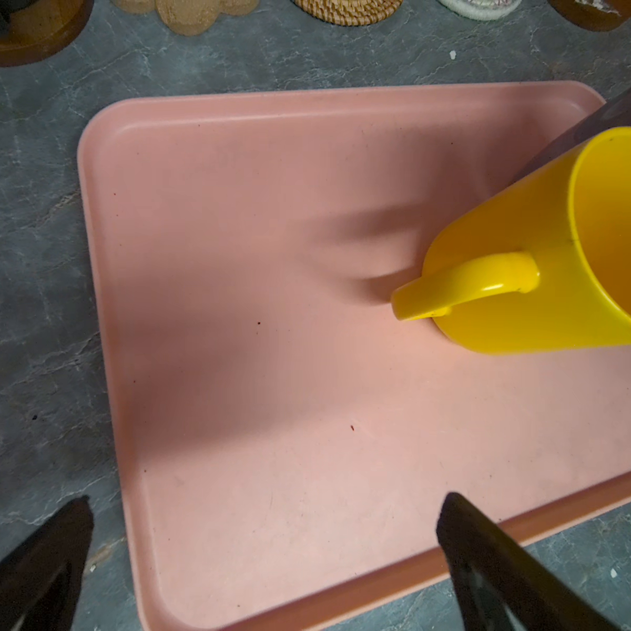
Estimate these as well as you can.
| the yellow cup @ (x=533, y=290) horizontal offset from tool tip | Right: 4.4 in |
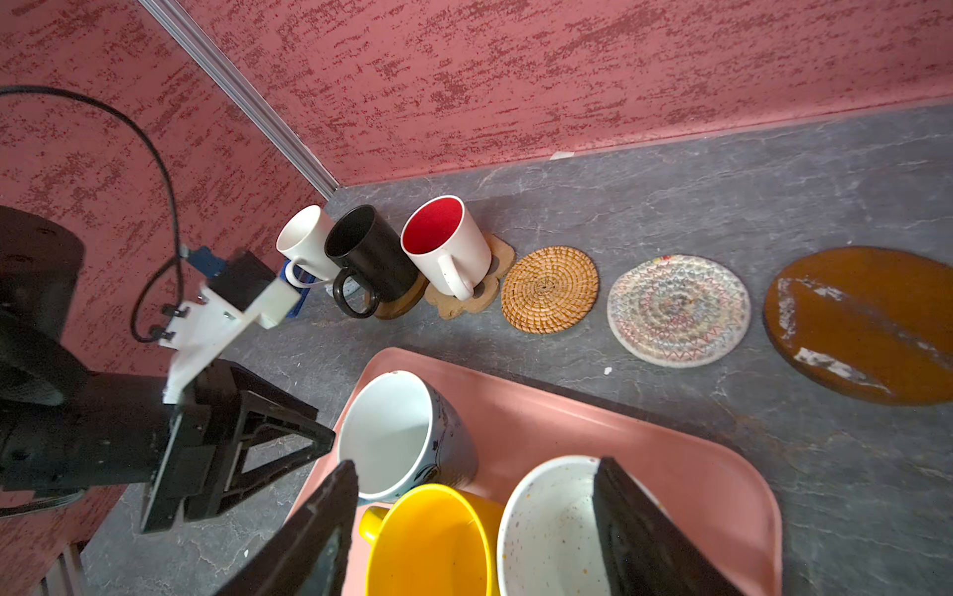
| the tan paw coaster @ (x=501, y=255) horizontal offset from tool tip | Right: 1.7 in |
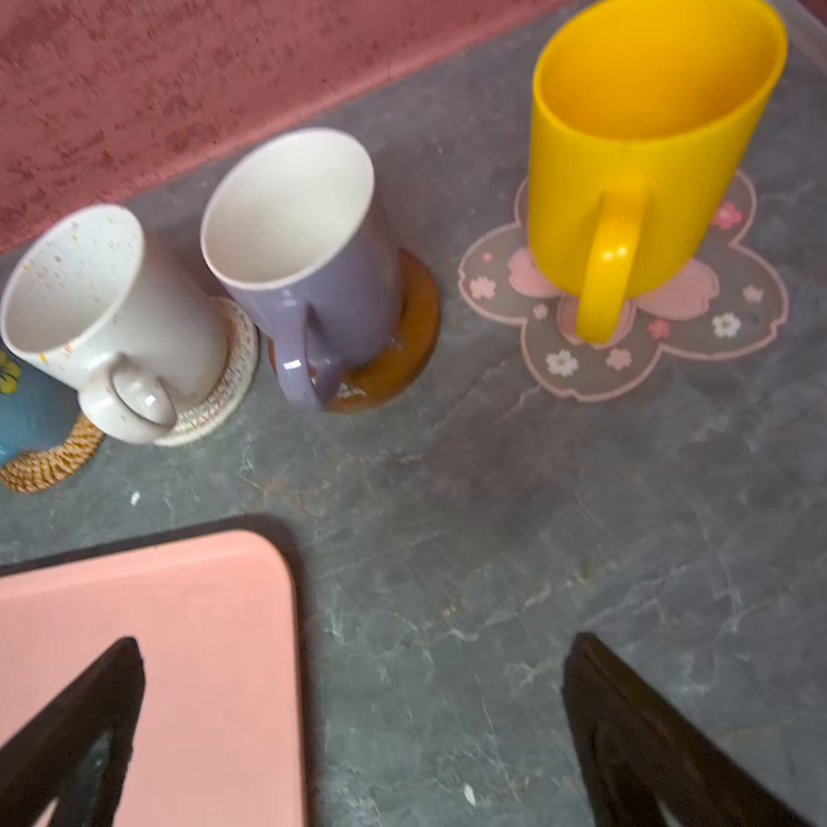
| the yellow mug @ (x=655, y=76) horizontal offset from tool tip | Right: 5.5 in |
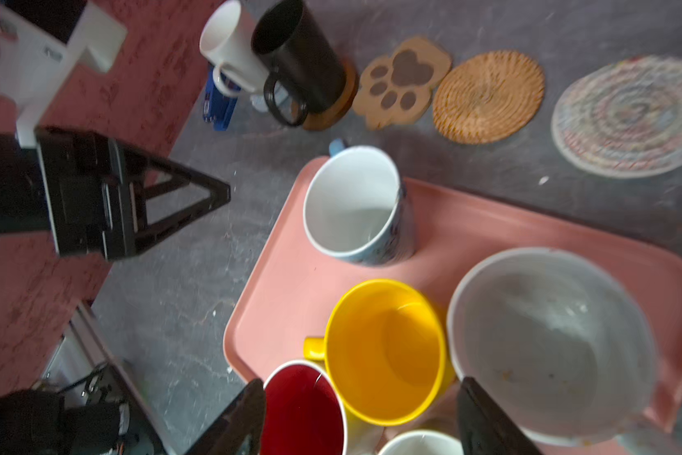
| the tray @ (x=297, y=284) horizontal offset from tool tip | Left: 2.7 in |
